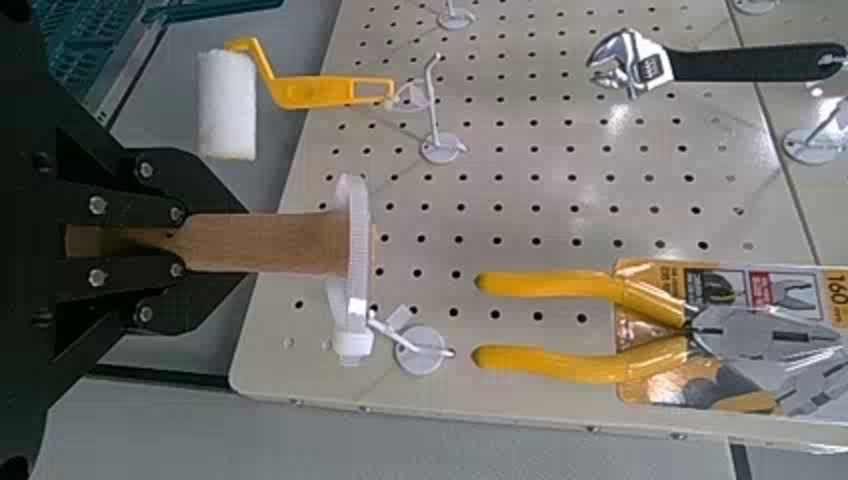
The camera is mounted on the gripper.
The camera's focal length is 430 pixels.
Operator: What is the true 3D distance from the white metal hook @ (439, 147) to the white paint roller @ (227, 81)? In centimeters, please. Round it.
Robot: Roughly 17 centimetres.
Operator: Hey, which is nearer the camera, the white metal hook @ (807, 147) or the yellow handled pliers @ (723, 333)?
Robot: The yellow handled pliers.
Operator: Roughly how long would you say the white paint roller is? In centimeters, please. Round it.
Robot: Roughly 8 centimetres.
